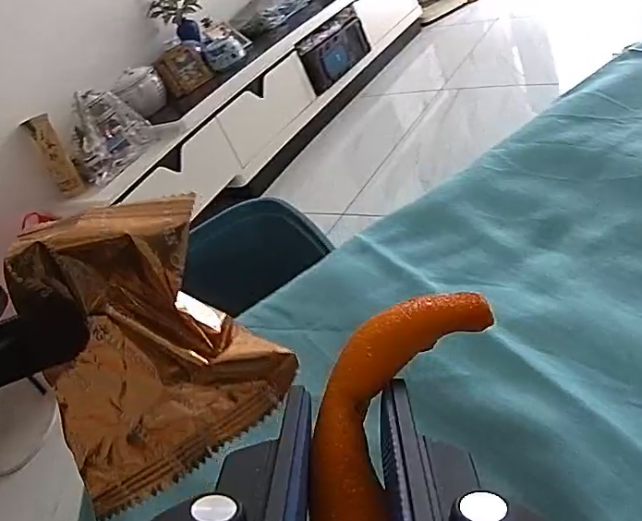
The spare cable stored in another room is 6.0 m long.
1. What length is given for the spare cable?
6.0 m
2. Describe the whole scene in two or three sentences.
A gripper holds a curved orange strip, possibly a piece of peel, over a table covered with a teal cloth. A shiny copper-brown wrapper is at the left. Beyond the table are a shiny tiled floor and a long, low white cabinet with assorted ornaments on top.
3. Are the camera and the point at (449,209) separated by more than 7.6 inches?
yes
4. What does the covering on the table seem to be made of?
It seems to be made of fabric.
5. Need depth of the wrapper at (144,353) from the camera.
5.5 inches
6. Tell me the distance from the viewpoint to the point at (138,452).
5.3 inches
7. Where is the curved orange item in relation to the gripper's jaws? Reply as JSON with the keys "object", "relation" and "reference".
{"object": "curved orange item", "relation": "between", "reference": "gripper jaws"}
